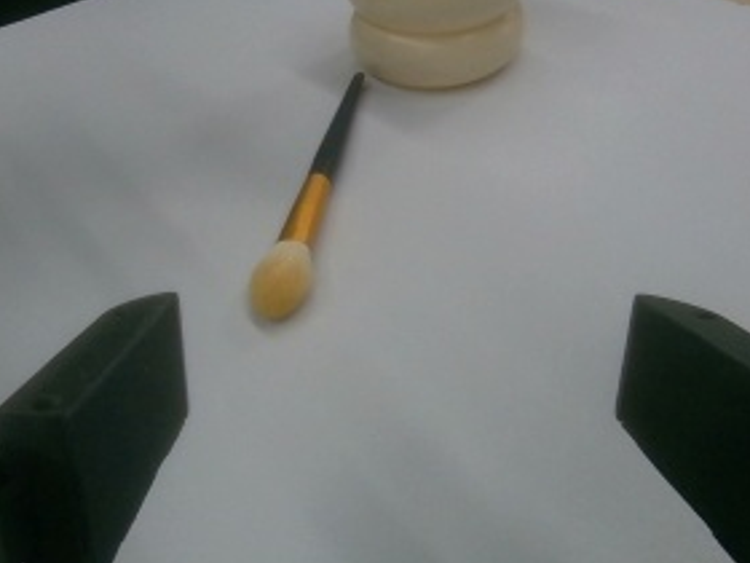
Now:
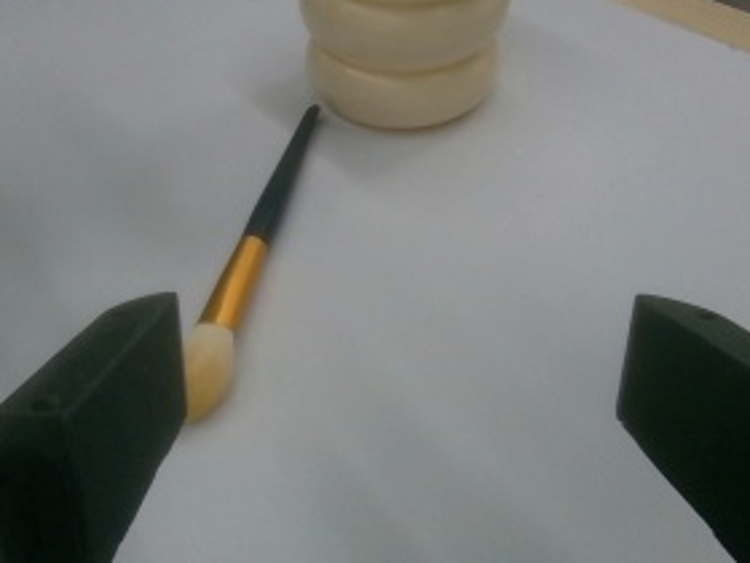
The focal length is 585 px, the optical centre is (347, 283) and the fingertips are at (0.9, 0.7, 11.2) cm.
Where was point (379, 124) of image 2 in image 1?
[417, 85]
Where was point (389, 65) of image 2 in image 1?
[427, 26]
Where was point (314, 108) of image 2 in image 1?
[359, 75]
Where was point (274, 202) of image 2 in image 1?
[334, 145]
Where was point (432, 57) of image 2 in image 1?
[465, 17]
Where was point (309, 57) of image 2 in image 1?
[353, 30]
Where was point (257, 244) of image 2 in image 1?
[322, 180]
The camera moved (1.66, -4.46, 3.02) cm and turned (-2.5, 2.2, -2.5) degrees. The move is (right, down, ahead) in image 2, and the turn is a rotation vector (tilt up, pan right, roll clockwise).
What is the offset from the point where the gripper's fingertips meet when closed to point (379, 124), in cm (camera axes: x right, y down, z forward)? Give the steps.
Same point in image 1: (417, 85)
Lens distortion: small
Corrected for the turn = (417, 85) rotated by (2.5, -2.2, 2.5) degrees = (404, 60)
Disparity in y = 60 − 124 = -64 px
Pixels from centre = 60 − 283 = -223 px
Depth = (focal length × move down − pixels from centre × move ahead) / disparity = (585 × (-4.46) − (-223) × 3.02) / (-64) = (-2609.1 − (-673.46)) / (-64) = -1935.64 / (-64) = 30.2 cm
Right of the camera = (x − centre x) × depth / focal length = (379 − 347) × 30.2 / 585 = 1.7 cm
Down from the camera = (y − centre y) × depth / focal length = (124 − 283) × 30.2 / 585 = -8.2 cm
From the fingertips = (right, down, depth) − fingertips = (1.7, -8.2, 30.2) − (0.9, 0.7, 11.2) = (0.8, -8.9, 19.0) cm
Between the fingers? no
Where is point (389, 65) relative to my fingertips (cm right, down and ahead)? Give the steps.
Same point in image 1: (427, 26)
Lens distortion: small
Corrected for the turn = (427, 26) rotated by (2.5, -2.2, 2.5) degrees = (417, 0)
Disparity in y = 0 − 65 = -65 px
Pixels from centre = 0 − 283 = -283 px
Depth = (focal length × move down − pixels from centre × move ahead) / disparity = (585 × (-4.46) − (-283) × 3.02) / (-65) = (-2609.1 − (-854.66)) / (-65) = -1754.44 / (-65) = 27.0 cm
Right of the camera = (x − centre x) × depth / focal length = (389 − 347) × 27.0 / 585 = 1.9 cm
Down from the camera = (y − centre y) × depth / focal length = (65 − 283) × 27.0 / 585 = -10.1 cm
From the fingertips = (right, down, depth) − fingertips = (1.9, -10.1, 27.0) − (0.9, 0.7, 11.2) = (1.0, -10.8, 15.8) cm
Between the fingers? no
